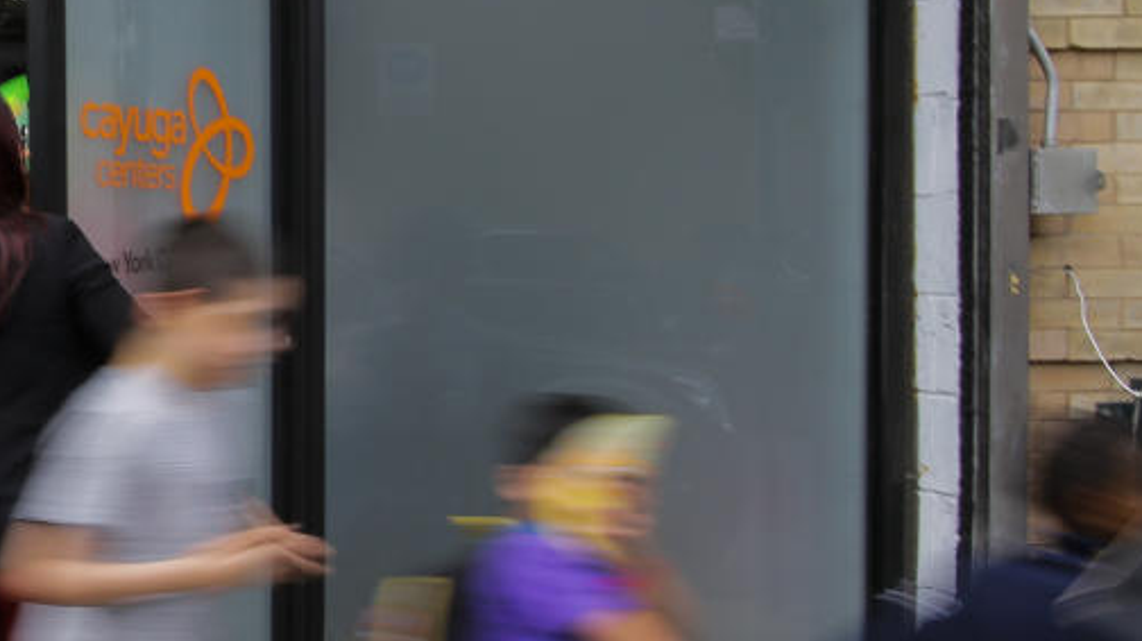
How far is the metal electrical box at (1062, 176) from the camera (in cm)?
543.8
